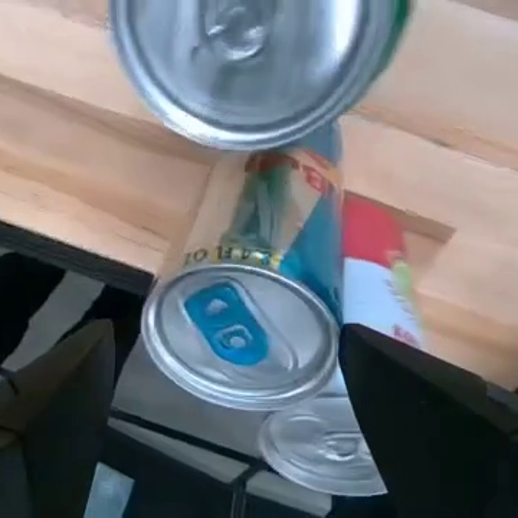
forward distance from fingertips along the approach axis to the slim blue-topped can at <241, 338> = 1 cm
